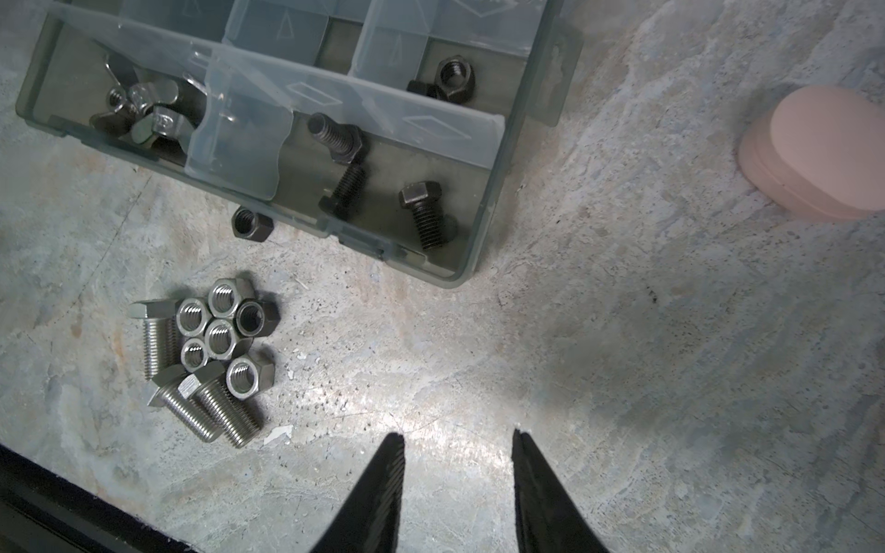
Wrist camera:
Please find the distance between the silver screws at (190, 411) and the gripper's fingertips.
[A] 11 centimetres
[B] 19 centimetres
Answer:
B
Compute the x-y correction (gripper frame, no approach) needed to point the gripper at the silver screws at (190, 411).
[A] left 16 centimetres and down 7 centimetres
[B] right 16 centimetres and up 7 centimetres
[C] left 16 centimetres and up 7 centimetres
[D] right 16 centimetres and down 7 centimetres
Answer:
A
